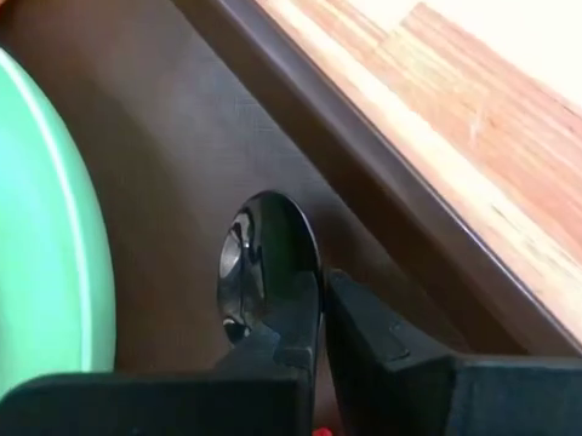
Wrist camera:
Is the metal spoon near x=263, y=262 or the tray floor near x=237, y=121 the nearer one? Answer in a sentence.

When the metal spoon near x=263, y=262 and the tray floor near x=237, y=121 are compared by distance to the camera, the closer is the metal spoon.

Compared with the spot at pixel x=0, y=371, is the spot at pixel x=366, y=44 closer to the camera? Reply YES or NO.

YES

Which has more distance from the camera: the spot at pixel x=381, y=311 or the spot at pixel x=81, y=211? Answer in a sentence.

Out of the spot at pixel x=81, y=211 and the spot at pixel x=381, y=311, the one further from the camera is the spot at pixel x=81, y=211.

In this picture, how far from the camera is the spot at pixel x=404, y=66? Answer in a sentence.

The camera is separated from the spot at pixel x=404, y=66 by 0.130 m.

Could you estimate how far the spot at pixel x=197, y=321 is from the camera? Answer in a sentence.

The estimated depth of the spot at pixel x=197, y=321 from the camera is 0.149 m.

how far away is the spot at pixel x=491, y=36 from the camera in this shot
Answer in a sentence.

From where the picture was taken, the spot at pixel x=491, y=36 is about 0.122 m away.

